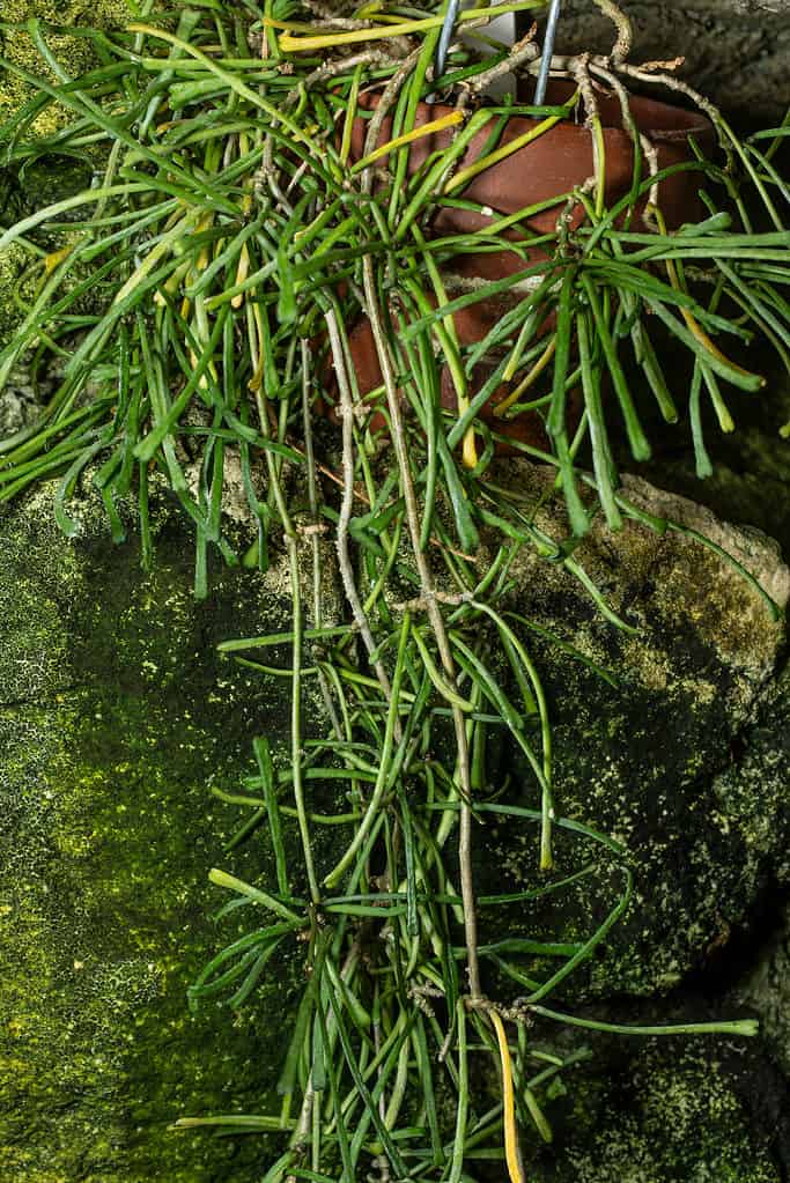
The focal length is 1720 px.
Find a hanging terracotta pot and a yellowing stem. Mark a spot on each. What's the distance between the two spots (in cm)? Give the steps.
Hanging terracotta pot: pixel (525, 191), depth ≈ 69.1 cm
Yellowing stem: pixel (411, 139), depth ≈ 67.3 cm
Offset in the image plane ≈ 4.9 cm
Depth offset = 69.1 − 67.3 = 1.8 cm
Total distance = √(offset in the image plane² + depth offset²) = √(4.9² + 1.8²) = 5.2 cm
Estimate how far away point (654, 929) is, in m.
0.846
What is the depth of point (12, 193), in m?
0.787
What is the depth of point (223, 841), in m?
0.790
